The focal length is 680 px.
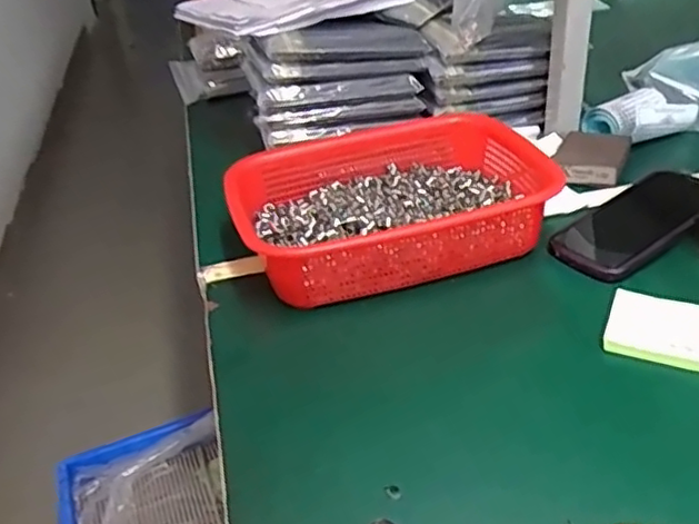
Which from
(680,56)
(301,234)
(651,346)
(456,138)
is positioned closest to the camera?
(651,346)

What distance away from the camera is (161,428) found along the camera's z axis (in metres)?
1.257

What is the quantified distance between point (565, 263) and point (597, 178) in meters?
0.162

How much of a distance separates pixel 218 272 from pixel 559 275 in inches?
12.45

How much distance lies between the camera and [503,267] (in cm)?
61.6

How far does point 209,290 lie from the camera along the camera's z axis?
62.5 cm

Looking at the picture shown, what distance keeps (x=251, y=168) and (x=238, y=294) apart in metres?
0.143

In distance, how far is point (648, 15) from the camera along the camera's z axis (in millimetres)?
1675

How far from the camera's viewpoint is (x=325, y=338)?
0.543m

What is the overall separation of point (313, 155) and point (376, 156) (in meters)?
0.067

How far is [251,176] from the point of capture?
690 mm

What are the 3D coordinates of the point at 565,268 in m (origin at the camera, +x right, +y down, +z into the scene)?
(0.193, 0.006, 0.605)

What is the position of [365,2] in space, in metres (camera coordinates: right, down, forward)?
(0.018, -0.307, 0.807)

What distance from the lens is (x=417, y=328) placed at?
1.808 feet

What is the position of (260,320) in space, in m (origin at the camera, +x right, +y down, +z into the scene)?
(-0.076, 0.050, 0.577)

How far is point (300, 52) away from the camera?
0.768 meters

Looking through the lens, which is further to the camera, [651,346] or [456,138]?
[456,138]

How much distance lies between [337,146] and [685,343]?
38.7cm

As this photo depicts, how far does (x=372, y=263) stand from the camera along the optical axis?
563mm

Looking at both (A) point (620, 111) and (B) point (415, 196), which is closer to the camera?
(B) point (415, 196)

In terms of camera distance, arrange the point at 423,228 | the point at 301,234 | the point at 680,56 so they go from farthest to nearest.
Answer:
the point at 680,56, the point at 301,234, the point at 423,228

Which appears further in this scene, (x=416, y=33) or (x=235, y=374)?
(x=416, y=33)

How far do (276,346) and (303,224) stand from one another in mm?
127
